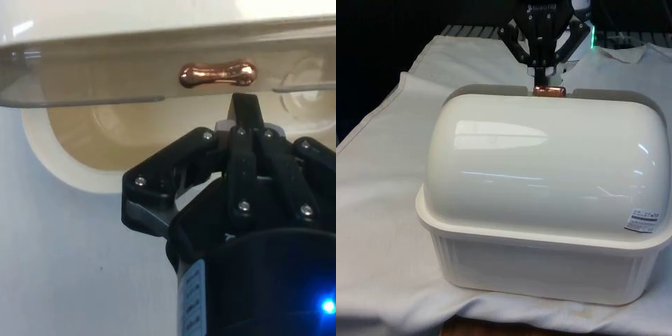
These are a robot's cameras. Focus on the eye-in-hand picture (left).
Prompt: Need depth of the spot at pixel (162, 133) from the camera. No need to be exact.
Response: The spot at pixel (162, 133) sits about 51 cm away.

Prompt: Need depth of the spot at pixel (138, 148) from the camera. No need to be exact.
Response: The spot at pixel (138, 148) sits about 50 cm away.

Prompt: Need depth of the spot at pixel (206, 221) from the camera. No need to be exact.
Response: The spot at pixel (206, 221) sits about 14 cm away.

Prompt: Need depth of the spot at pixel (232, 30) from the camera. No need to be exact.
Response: The spot at pixel (232, 30) sits about 23 cm away.

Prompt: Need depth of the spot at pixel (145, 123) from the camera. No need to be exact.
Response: The spot at pixel (145, 123) sits about 51 cm away.

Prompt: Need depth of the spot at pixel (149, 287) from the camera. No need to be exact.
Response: The spot at pixel (149, 287) sits about 56 cm away.

